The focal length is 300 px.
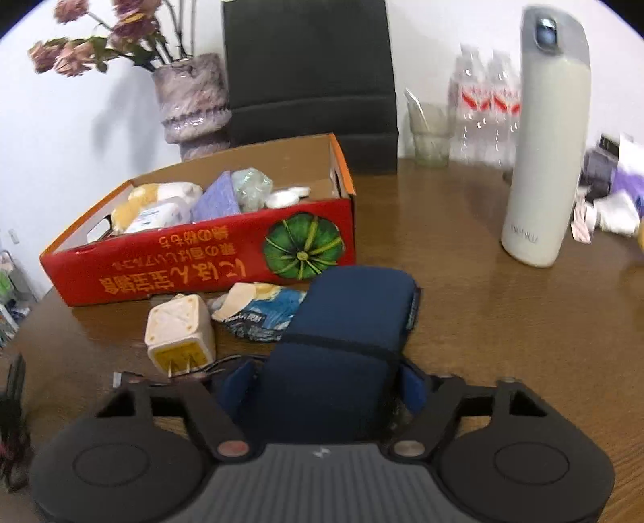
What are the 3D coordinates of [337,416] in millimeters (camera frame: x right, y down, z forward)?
(5, 46, 103)

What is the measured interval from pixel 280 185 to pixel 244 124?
128 mm

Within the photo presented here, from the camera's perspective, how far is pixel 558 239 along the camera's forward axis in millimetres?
205

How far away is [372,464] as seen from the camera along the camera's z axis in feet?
0.17

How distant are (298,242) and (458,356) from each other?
0.430 ft

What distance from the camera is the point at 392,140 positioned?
386mm

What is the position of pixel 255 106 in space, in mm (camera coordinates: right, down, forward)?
(-104, -281, 386)

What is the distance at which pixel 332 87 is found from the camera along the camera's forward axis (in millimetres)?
354

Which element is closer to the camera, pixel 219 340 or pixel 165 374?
pixel 165 374

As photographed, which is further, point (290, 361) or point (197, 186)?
point (197, 186)

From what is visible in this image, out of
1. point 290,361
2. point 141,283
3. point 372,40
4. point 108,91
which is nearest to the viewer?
point 290,361

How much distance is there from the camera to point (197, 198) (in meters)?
0.36

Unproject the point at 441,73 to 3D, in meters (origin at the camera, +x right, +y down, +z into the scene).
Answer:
(0.205, -0.378, 0.390)

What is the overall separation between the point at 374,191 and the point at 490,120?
26.7 cm

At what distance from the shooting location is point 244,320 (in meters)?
0.20

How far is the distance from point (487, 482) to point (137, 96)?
0.77 metres

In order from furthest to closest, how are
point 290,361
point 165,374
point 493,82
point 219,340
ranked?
point 493,82
point 219,340
point 165,374
point 290,361

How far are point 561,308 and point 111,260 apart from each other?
0.38 metres

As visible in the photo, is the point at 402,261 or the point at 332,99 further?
the point at 332,99

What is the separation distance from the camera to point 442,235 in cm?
27.6

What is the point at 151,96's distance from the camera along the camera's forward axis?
1.532 ft

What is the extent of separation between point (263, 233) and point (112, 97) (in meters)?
0.67

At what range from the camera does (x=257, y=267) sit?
221 millimetres
